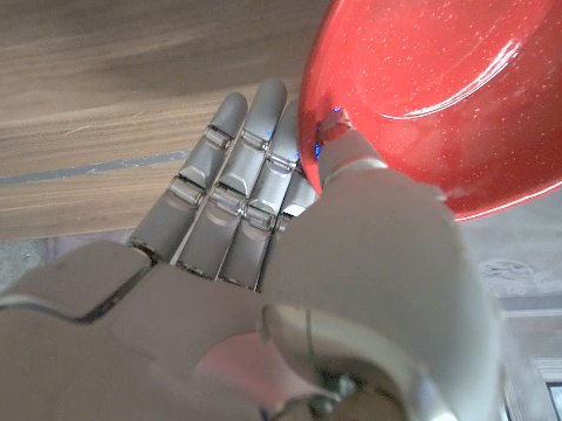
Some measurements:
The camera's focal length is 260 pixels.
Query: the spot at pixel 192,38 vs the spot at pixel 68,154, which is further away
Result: spot at pixel 68,154
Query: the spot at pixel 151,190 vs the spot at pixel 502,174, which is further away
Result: spot at pixel 151,190
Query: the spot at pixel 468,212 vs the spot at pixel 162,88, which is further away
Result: spot at pixel 162,88
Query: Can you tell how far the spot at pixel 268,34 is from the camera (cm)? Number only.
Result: 17.0
